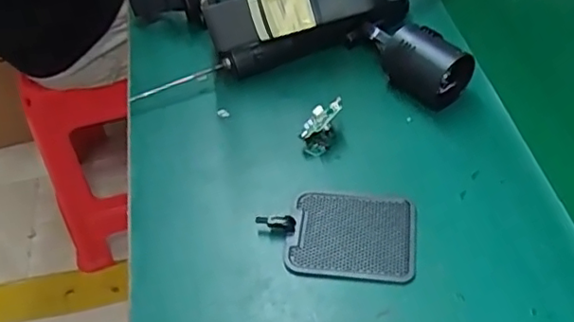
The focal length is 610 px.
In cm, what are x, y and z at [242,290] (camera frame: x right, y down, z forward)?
(-3.3, 9.6, 45.1)

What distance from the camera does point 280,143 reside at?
54.9 centimetres

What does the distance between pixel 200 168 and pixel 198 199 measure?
3.4 centimetres

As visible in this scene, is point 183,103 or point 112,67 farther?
point 112,67

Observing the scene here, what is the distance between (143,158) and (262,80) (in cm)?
14.6

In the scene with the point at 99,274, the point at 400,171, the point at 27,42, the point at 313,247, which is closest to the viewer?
the point at 313,247

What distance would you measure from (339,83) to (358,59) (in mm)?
38

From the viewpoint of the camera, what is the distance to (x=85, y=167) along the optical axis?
5.031 feet

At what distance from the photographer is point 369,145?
548 mm

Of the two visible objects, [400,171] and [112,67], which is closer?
[400,171]

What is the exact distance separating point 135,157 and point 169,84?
0.296 ft

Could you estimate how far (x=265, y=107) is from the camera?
58.3 cm

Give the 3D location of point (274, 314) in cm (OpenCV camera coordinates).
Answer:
(-0.9, 11.2, 43.9)

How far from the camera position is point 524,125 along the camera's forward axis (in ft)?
2.722

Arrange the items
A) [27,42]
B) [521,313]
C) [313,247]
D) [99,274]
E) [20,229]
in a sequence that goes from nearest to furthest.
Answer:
[521,313]
[313,247]
[27,42]
[99,274]
[20,229]

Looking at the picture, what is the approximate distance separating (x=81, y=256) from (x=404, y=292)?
1.098 m

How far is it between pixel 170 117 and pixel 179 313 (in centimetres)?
20.9

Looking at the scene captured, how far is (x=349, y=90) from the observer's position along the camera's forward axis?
23.26 inches

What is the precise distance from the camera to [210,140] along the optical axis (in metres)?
0.560

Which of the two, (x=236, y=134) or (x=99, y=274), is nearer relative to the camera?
(x=236, y=134)

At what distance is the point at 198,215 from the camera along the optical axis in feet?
1.659

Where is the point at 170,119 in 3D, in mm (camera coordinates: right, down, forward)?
(-112, -39, 579)

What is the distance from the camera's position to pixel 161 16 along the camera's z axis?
665 mm
